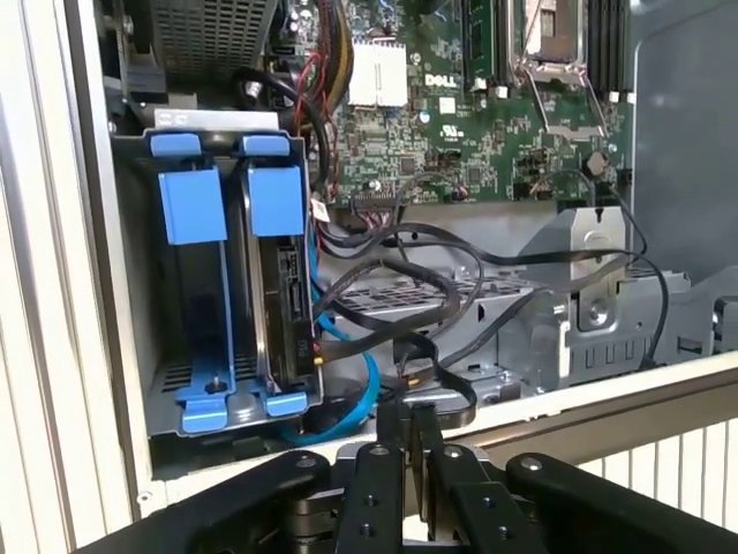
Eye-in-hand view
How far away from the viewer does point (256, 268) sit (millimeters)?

The distance from the camera to point (256, 268) is 183 millimeters.

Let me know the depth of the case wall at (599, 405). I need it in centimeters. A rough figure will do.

The camera is separated from the case wall at (599, 405) by 23 centimeters.

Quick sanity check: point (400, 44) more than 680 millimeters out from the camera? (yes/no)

No

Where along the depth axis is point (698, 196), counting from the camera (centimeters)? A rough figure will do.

The depth of point (698, 196) is 38 centimeters.

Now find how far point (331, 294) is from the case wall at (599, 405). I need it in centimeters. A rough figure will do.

The case wall at (599, 405) and point (331, 294) sit about 15 centimeters from each other.

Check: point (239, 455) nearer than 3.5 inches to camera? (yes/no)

No

